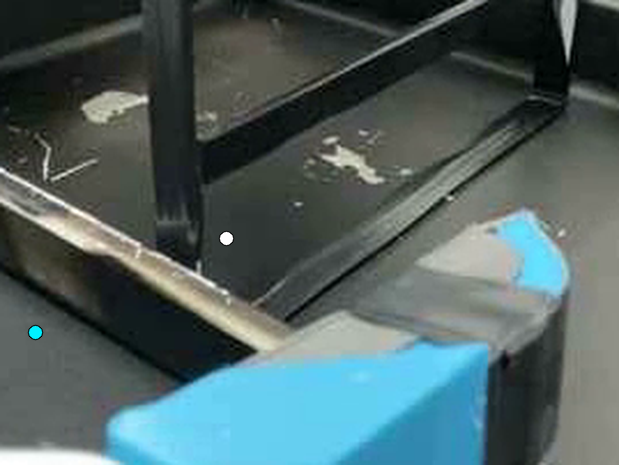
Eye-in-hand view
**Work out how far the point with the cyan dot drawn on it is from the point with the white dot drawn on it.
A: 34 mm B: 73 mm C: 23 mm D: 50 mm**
B

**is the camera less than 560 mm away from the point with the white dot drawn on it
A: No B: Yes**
B

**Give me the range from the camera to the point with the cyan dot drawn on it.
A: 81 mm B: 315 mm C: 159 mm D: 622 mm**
B

